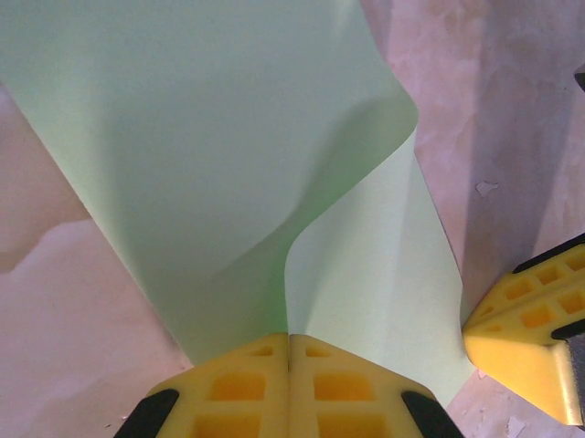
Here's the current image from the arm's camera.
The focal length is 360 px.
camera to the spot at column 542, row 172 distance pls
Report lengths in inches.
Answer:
6.9 in
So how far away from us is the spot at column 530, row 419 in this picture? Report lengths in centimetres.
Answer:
17.5 cm
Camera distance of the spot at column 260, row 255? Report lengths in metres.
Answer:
0.098 m
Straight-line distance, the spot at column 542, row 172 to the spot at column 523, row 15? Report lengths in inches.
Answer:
2.9 in
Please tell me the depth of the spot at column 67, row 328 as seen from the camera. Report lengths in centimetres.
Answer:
7.5 cm
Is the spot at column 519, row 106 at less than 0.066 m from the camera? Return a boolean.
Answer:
false
